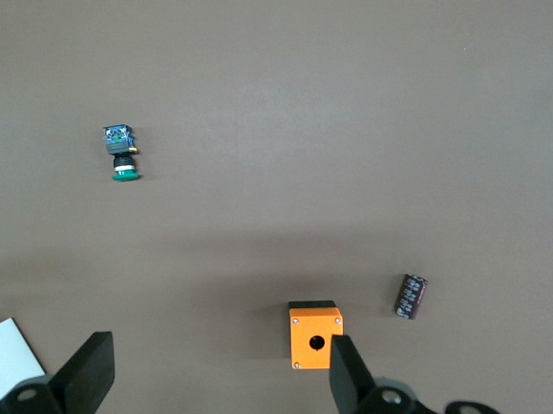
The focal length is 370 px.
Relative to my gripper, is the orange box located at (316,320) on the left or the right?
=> right
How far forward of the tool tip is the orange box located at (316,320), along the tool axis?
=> 13.3 inches
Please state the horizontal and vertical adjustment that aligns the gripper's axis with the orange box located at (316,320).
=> right 4.2 inches and down 5.3 inches
